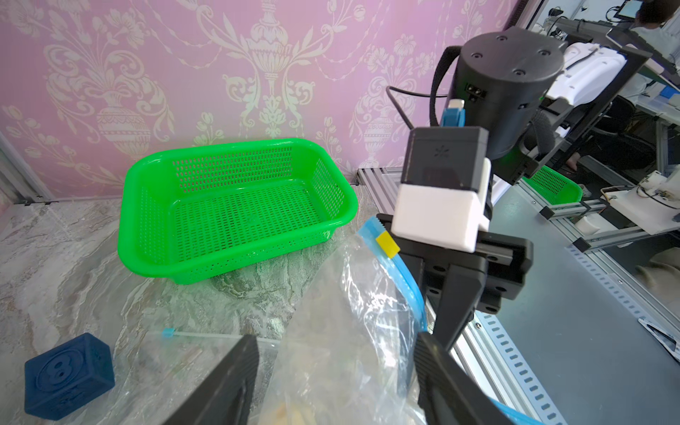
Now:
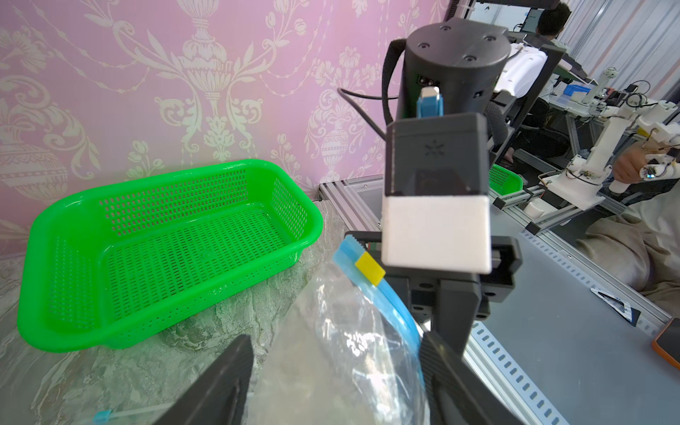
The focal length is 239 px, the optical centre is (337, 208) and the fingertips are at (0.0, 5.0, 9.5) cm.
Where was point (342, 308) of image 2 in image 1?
[362, 272]
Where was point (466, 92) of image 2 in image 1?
[510, 104]
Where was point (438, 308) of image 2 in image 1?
[444, 288]
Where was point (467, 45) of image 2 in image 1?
[519, 58]
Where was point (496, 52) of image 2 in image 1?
[548, 68]
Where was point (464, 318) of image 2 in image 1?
[464, 300]
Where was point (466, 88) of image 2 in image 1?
[510, 100]
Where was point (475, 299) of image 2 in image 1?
[478, 285]
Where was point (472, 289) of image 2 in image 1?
[477, 277]
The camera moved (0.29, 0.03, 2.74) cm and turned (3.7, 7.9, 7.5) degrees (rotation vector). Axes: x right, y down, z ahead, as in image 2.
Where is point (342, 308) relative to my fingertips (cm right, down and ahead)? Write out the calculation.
Match in image 1: (362, 272)
Lens distortion: small
Without the rotation = (362, 272) rotated by (-3.7, -7.9, -7.5) degrees = (338, 287)
Shift in y = 287 - 308 = -21 px
Pixels from centre = 287 - 208 = 79 px
Depth = (focal length * move down - pixels from centre * move ahead) / shift = (239 * 0.03 - 79 * 2.74) / (-21) = (7.17 - 216.46) / (-21) = -209.29 / (-21) = 10.0 cm
Right of the camera ≈ 0.2 cm
Down from the camera ≈ 3.9 cm
Offset = (right, down, depth) - fingertips = (0.2, 3.9, 10.0) - (0.0, 5.0, 9.5) = (0.2, -1.1, 0.5) cm
Between the fingers? maybe
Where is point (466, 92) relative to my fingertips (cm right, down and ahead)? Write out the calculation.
Match in image 1: (510, 104)
Lens distortion: small, but non-square pixels can throw off triangulation
Depth ≈ 13.2 cm
Right of the camera ≈ 7.2 cm
Down from the camera ≈ -6.0 cm
Offset = (right, down, depth) - fingertips = (7.2, -6.0, 13.2) - (0.0, 5.0, 9.5) = (7.2, -11.0, 3.7) cm
Between the fingers? no
